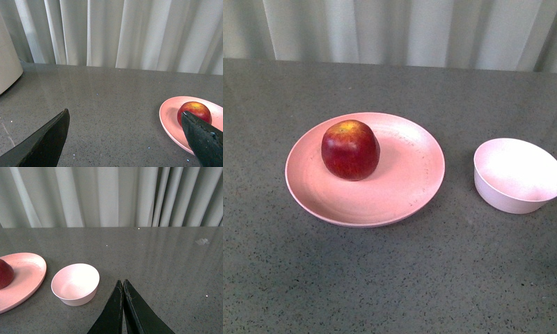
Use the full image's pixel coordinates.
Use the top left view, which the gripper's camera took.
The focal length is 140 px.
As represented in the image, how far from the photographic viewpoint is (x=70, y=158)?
1.039 feet

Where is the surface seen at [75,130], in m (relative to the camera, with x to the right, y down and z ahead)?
(-0.098, 0.125, 0.385)

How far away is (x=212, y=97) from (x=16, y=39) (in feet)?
3.107

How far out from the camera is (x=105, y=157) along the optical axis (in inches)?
12.54

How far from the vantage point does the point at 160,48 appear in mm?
640

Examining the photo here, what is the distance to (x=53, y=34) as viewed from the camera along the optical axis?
66.1 cm

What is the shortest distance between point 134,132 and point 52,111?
27.0 cm

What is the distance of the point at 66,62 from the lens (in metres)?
0.767

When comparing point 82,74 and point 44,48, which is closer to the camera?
point 82,74

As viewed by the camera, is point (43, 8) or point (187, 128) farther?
point (43, 8)

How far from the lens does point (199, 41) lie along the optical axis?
60.8 centimetres

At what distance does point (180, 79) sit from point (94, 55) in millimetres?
428

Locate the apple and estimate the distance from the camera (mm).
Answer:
(195, 109), 354 mm

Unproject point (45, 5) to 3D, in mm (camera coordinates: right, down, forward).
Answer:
(-300, -362, 625)

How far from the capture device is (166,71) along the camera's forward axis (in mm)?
717

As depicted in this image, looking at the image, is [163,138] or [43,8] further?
[43,8]

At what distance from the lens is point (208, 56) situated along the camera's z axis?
2.131 feet

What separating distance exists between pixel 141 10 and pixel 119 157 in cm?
56.2
